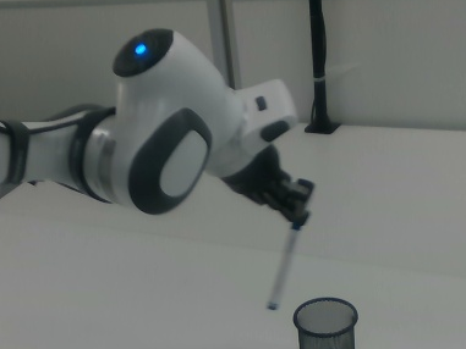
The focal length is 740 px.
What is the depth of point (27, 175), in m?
0.763
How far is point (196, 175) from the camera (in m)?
0.761
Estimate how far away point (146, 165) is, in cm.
72.4
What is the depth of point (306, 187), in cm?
89.6
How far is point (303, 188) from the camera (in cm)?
89.6
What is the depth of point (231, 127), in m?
0.797
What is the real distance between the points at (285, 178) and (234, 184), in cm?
6.7
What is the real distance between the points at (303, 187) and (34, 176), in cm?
32.0
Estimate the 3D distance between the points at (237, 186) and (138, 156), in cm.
18.4
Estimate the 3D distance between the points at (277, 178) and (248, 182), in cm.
3.8
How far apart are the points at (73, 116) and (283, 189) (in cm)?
26.2
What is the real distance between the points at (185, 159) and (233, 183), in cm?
14.2
